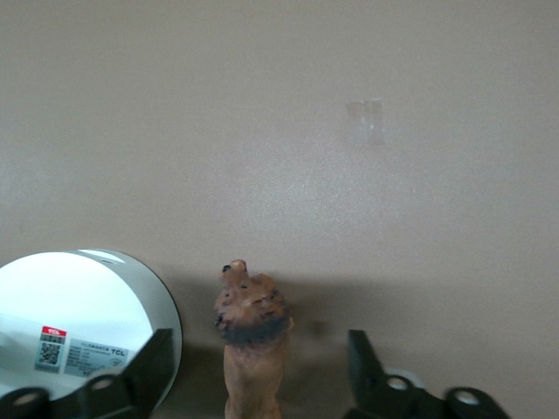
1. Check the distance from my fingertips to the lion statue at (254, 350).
That's about 21 millimeters.
